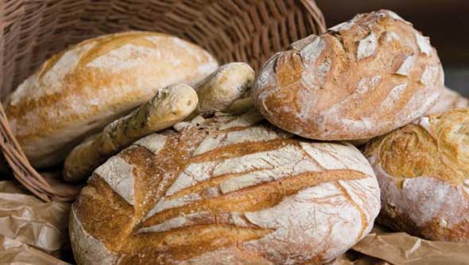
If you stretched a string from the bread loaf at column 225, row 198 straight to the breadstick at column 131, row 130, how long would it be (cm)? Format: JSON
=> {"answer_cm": 14.1}
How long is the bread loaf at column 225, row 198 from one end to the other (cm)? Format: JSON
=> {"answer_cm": 28.2}
